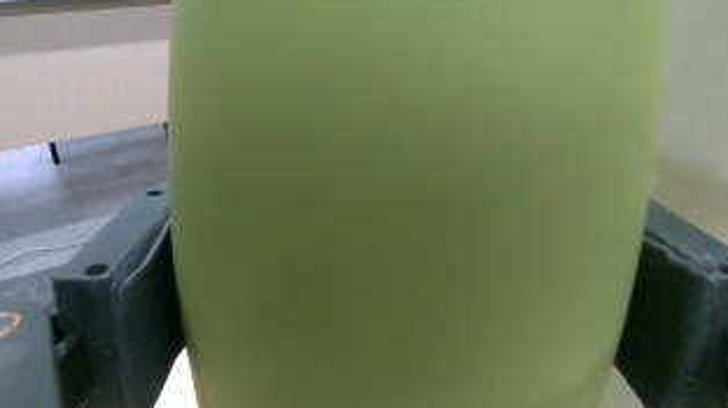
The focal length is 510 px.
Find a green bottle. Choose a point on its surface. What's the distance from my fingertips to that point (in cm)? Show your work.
Where the fingertips would meet: pixel (385, 204), depth ≈ 11.4 cm
Green bottle: pixel (416, 52), depth ≈ 5.1 cm
Forward = object depth − fingertip depth = 5.1 − 11.4 = -6.3 cm
Right of the fingertips ≈ -0.2 cm
Down from the fingertips ≈ -1.9 cm
Straight-line distance = √(forward² + right² + down²) = √((-6.3)² + (-0.2)² + (-1.9)²) = 6.6 cm
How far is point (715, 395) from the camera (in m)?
0.071
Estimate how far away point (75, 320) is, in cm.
6.8
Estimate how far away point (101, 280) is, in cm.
6.6
